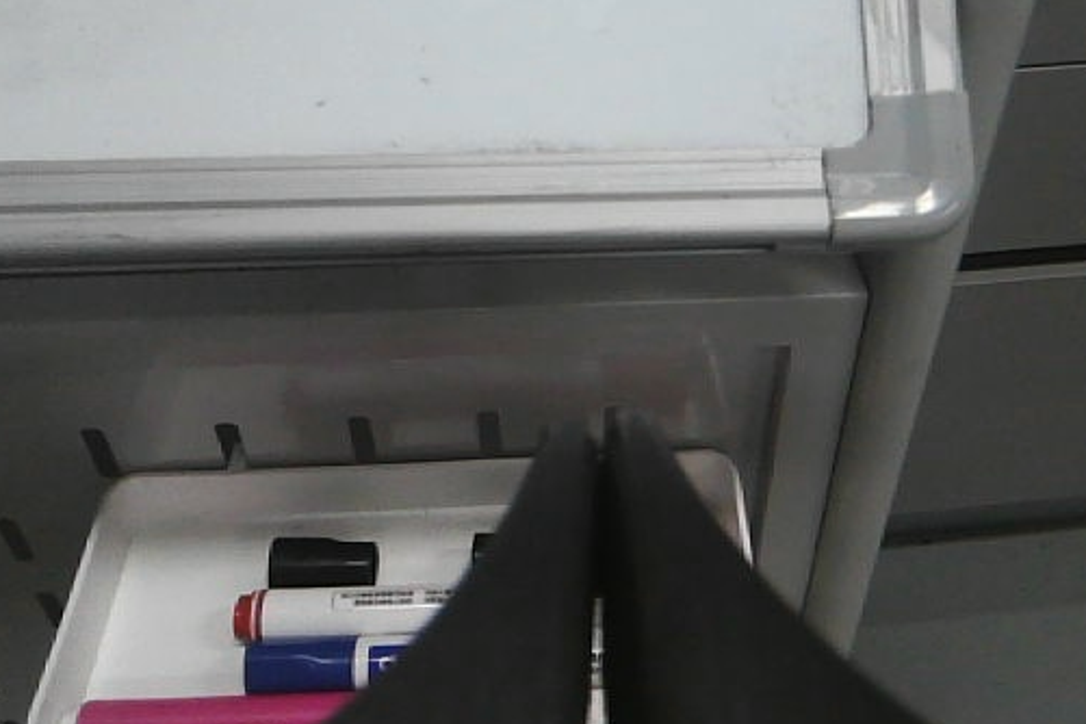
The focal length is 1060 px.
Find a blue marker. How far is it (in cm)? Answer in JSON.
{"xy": [328, 664], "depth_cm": 30.2}
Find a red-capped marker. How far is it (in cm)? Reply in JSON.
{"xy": [337, 614], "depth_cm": 31.3}
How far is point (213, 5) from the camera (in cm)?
22.9
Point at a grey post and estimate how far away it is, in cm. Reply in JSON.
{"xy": [896, 367], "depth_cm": 29.8}
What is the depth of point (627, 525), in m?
0.090
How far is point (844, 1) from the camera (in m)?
0.234
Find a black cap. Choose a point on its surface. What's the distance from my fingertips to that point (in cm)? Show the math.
Where the fingertips would meet: pixel (613, 499), depth: about 11.7 cm
Black cap: pixel (324, 560), depth: about 32.8 cm
Forward = object depth - fingertip depth = 32.8 - 11.7 = 21.1 cm
Right of the fingertips: about -8.8 cm
Down from the fingertips: about 7.5 cm
Distance = sqrt(forward^2 + right^2 + down^2) = sqrt(21.1^2 + (-8.8)^2 + 7.5^2) = 24.1 cm
